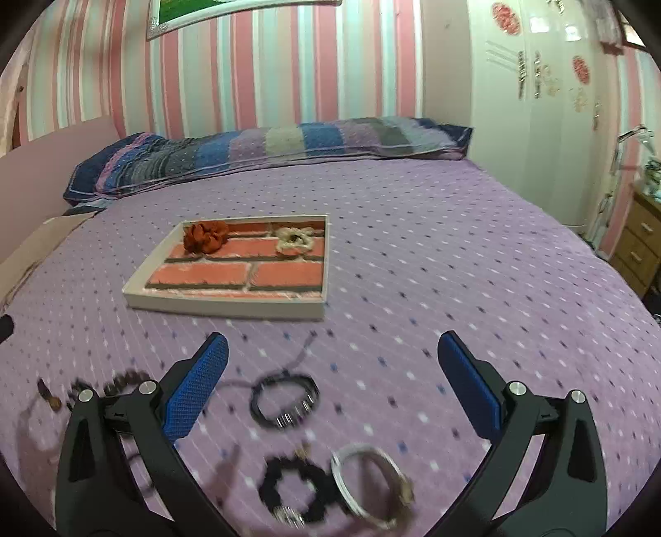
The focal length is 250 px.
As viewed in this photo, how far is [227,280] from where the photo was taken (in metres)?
0.39

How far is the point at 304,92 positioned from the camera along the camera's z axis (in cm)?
135.9

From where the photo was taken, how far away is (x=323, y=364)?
0.27m

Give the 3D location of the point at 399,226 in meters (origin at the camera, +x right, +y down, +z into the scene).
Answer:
(0.144, -0.076, 0.513)

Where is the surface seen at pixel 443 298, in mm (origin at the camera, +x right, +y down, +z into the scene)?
(161, 50, 336)

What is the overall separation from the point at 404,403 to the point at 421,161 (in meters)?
1.06

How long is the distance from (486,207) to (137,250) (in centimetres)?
91.3

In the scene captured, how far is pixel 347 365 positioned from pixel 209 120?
68.99 inches

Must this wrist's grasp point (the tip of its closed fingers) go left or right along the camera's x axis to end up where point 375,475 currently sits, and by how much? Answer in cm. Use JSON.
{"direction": "right", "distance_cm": 3.7}

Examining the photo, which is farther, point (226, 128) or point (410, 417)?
point (226, 128)

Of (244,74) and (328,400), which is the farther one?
(244,74)

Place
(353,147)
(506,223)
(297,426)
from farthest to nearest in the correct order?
1. (353,147)
2. (506,223)
3. (297,426)

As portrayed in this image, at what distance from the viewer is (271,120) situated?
1.44m

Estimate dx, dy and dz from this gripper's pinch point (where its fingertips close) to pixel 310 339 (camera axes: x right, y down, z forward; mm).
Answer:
(-25, 54, 165)

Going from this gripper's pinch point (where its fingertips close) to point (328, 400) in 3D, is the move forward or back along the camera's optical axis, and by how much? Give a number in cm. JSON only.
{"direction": "forward", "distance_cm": 9.7}

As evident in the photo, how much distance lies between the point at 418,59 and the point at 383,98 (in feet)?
1.35

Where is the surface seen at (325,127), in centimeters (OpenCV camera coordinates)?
(-2.1, -61.6, 104.6)

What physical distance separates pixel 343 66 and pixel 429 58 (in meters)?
0.57

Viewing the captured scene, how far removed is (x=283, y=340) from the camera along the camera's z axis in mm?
294

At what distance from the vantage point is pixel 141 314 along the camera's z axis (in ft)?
1.04

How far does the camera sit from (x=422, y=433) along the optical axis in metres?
0.18

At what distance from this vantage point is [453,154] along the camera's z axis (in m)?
1.05

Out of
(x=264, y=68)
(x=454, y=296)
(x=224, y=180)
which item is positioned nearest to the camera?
(x=454, y=296)

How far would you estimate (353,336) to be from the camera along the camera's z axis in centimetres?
29.6

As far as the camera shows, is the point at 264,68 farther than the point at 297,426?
Yes

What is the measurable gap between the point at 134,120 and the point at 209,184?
1.29 m

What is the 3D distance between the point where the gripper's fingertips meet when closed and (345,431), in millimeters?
136
